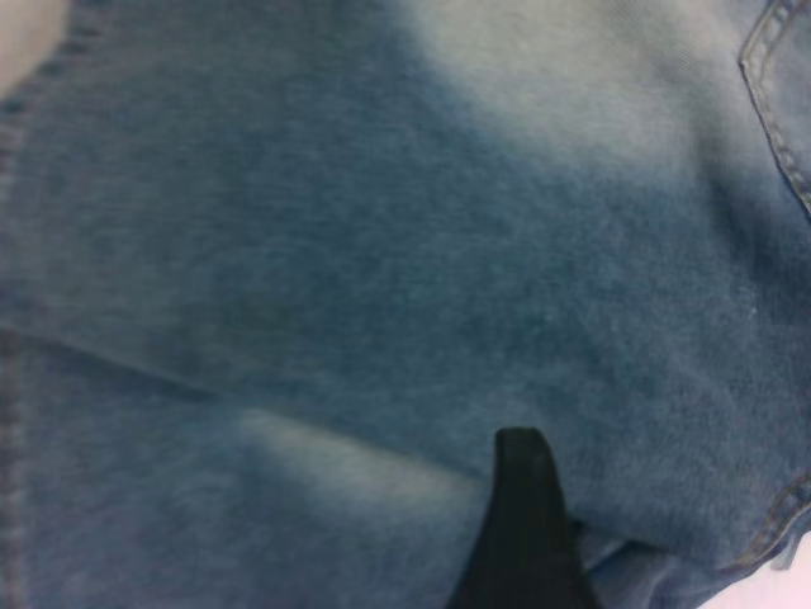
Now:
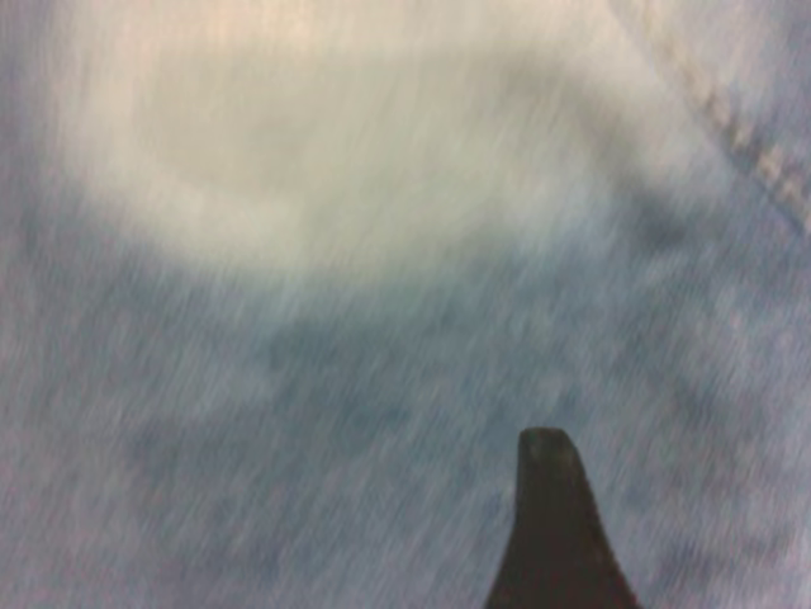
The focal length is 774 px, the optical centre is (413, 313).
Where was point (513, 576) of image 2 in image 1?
on the gripper
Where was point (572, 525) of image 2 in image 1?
on the gripper
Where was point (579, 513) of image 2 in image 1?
on the gripper
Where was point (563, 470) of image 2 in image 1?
on the gripper
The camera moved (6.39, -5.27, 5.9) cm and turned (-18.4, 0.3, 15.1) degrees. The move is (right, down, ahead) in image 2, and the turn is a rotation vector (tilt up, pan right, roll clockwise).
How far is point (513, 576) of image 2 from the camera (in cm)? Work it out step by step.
Match in image 1: it moves with the camera, so can't triangulate
Depth by eye ≈ 8.6 cm
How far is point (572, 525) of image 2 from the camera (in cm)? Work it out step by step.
Match in image 1: it moves with the camera, so can't triangulate
Depth by eye ≈ 9.6 cm
